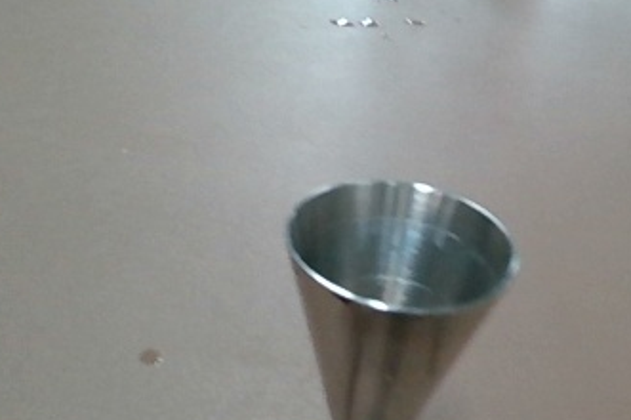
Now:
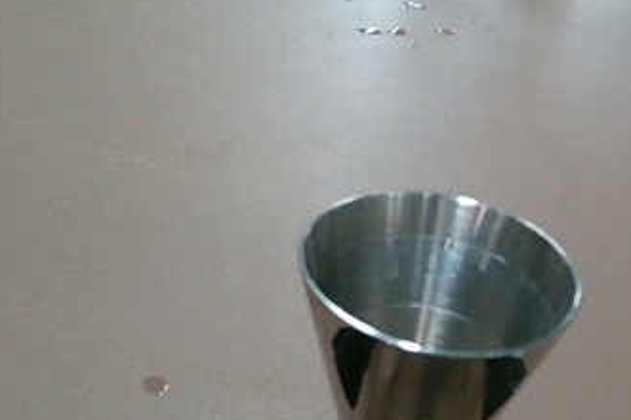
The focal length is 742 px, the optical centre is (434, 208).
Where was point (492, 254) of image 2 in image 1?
[447, 233]
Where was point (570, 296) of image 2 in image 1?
[507, 263]
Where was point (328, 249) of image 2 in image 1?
[310, 229]
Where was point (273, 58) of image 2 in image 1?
[249, 50]
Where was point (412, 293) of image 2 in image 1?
[380, 266]
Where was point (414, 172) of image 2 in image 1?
[386, 160]
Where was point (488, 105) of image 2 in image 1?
[457, 95]
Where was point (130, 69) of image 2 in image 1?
[111, 63]
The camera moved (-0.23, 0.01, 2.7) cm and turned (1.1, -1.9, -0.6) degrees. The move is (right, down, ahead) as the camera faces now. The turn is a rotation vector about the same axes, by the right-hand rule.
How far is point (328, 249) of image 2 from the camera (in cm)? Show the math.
Match in image 1: (310, 229)
Lens distortion: small
Corrected for the turn = (310, 229) rotated by (-1.1, 1.9, 0.6) degrees = (335, 242)
Parallax in x = 335 - 328 = 7 px, too small to triangulate
Depth ≈ 13.6 cm
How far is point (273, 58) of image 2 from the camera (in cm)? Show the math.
Match in image 1: (249, 50)
Lens distortion: small
Corrected for the turn = (249, 50) rotated by (-1.1, 1.9, 0.6) degrees = (277, 64)
Parallax in y = 64 - 58 = 6 px, too small to triangulate
Depth ≈ 55.9 cm
